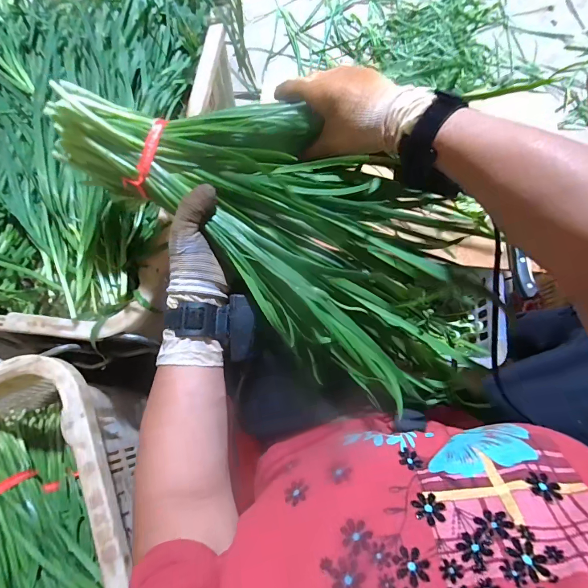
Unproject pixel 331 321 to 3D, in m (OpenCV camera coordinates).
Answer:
(0.038, 0.028, 0.348)

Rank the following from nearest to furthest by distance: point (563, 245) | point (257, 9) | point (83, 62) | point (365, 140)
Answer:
point (563, 245) < point (365, 140) < point (83, 62) < point (257, 9)

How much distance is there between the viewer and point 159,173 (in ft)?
1.179

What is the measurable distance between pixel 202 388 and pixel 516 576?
0.264 metres

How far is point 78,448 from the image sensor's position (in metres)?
0.380

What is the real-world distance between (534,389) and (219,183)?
1.408 feet

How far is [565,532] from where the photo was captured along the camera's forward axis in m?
0.173

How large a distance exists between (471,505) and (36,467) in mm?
548

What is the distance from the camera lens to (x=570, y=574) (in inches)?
6.13

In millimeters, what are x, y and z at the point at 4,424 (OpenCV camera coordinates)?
(-386, 174, 459)

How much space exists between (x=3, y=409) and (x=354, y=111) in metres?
0.590

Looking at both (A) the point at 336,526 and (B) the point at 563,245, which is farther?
(B) the point at 563,245

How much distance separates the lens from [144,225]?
0.514 metres

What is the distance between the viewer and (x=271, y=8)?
3.648 ft

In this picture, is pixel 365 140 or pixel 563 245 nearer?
pixel 563 245

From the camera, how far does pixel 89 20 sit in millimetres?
553

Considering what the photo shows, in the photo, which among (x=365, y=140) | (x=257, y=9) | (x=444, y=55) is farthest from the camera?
(x=257, y=9)

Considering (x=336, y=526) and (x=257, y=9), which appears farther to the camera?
(x=257, y=9)

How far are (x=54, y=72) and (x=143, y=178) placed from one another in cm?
39.3

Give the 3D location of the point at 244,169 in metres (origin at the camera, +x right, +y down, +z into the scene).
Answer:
(-0.052, -0.129, 0.357)

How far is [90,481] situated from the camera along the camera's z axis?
1.217ft

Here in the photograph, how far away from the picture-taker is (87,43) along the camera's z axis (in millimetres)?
556

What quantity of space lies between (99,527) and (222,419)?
0.174 metres
